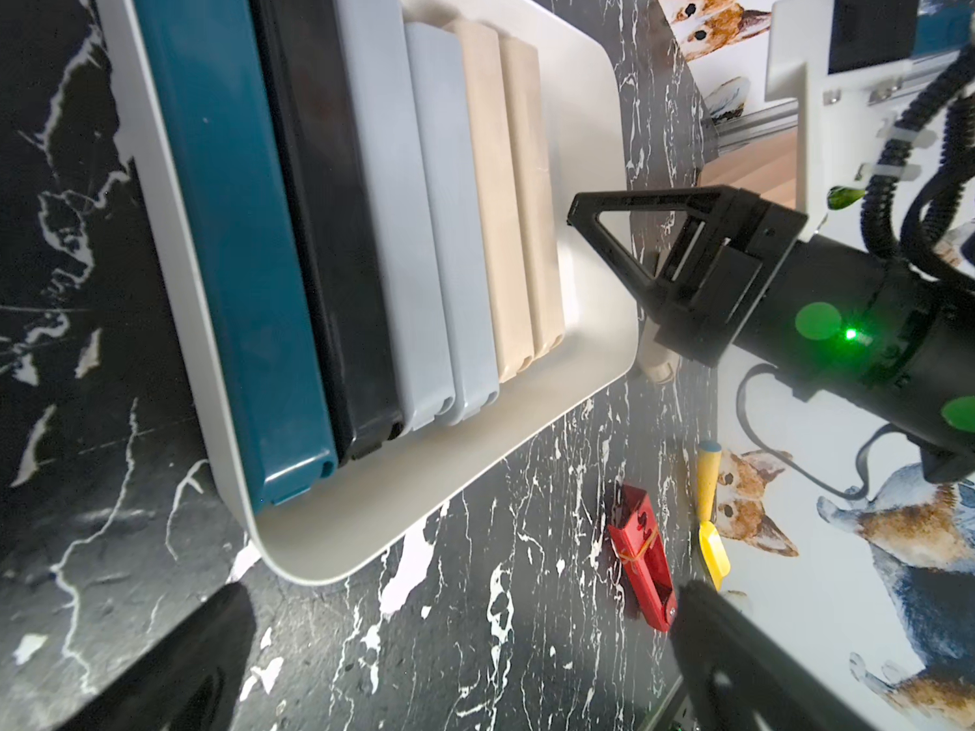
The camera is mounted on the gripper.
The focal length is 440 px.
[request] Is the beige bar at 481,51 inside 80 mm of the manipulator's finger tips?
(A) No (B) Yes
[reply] (A)
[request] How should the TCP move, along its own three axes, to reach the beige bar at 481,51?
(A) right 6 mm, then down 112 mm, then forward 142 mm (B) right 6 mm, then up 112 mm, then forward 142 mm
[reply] (B)
